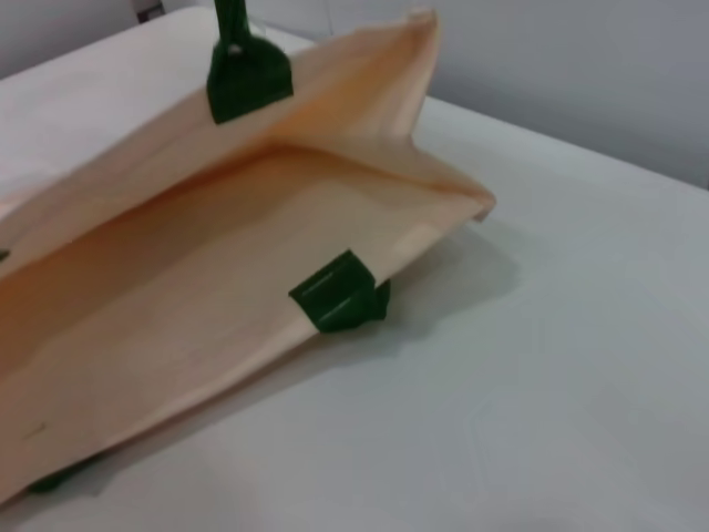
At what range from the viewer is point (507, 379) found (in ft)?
1.047

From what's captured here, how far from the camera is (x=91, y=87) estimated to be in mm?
712

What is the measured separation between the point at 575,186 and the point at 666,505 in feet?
0.723

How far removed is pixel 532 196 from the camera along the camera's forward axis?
0.429 metres

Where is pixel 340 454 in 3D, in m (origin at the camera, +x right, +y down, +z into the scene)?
(-0.010, 0.083, 0.299)

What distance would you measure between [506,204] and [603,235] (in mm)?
64

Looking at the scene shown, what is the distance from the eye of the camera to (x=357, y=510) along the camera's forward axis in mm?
278

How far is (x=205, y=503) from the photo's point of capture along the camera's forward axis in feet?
0.954

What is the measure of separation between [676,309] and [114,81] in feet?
1.973

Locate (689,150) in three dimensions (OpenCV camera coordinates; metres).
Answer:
(0.216, -0.077, 0.447)

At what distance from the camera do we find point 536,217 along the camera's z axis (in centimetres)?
41.0

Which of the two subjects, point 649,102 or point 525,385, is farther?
point 649,102

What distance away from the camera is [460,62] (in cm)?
55.5

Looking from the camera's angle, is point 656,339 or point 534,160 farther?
point 534,160

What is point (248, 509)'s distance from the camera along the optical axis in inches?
11.25

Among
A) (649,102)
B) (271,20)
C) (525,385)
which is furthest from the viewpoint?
(271,20)

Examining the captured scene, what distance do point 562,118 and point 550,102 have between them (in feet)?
0.049
